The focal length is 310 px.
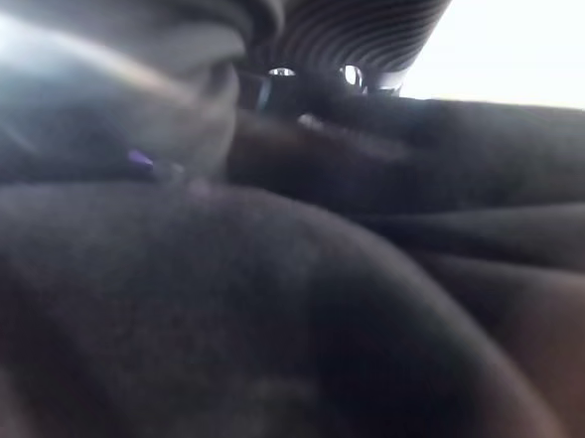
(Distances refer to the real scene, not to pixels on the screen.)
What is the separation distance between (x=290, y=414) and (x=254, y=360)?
0.012 meters

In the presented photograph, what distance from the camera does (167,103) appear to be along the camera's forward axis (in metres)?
0.077

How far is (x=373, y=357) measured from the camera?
60 millimetres

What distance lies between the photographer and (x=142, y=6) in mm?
71

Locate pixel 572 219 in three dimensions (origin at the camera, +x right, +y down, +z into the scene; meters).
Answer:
(0.081, 0.000, 0.094)

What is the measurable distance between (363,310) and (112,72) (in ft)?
0.298

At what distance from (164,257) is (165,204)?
11 millimetres

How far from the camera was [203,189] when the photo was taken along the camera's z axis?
2.73 inches

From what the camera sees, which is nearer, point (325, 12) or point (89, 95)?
point (89, 95)

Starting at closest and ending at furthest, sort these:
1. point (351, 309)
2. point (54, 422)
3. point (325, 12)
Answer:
point (54, 422) < point (351, 309) < point (325, 12)

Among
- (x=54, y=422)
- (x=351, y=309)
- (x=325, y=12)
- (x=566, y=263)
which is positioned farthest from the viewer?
(x=325, y=12)

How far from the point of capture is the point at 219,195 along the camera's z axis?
6.9 centimetres

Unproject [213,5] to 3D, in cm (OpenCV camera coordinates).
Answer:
(-2.1, -5.5, 8.3)

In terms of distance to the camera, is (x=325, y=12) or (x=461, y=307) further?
(x=325, y=12)

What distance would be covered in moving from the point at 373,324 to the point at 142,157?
5.9 cm

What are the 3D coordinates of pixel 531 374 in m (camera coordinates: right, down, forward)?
(0.046, 0.030, 0.061)

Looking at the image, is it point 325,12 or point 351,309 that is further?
point 325,12

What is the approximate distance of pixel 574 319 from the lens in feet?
0.220

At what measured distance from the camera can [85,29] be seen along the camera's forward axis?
6.2cm

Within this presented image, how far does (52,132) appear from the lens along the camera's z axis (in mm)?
62

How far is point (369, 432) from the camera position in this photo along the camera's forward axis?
2.17 inches

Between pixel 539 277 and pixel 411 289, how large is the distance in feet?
0.114
